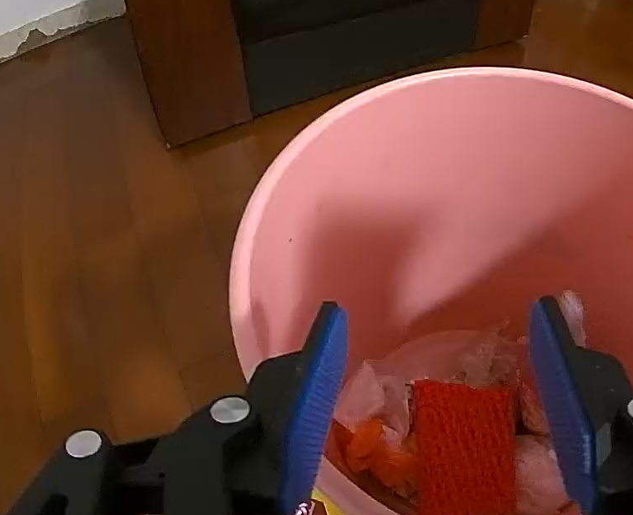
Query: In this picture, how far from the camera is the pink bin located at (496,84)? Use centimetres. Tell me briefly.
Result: Approximately 23.4 centimetres.
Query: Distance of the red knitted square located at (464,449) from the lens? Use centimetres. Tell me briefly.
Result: 28.4 centimetres from the camera.
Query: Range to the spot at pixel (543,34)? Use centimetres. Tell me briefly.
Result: 119.0 centimetres.
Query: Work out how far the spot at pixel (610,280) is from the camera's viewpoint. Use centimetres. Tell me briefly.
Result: Maybe 26.8 centimetres.
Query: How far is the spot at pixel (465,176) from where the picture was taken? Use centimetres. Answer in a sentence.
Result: The depth is 27.3 centimetres.
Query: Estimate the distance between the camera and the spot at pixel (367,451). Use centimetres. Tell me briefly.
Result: Close to 28.7 centimetres.
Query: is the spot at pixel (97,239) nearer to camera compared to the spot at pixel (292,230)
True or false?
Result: False
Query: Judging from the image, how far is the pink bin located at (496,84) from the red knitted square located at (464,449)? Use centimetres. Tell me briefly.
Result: Close to 20.9 centimetres.
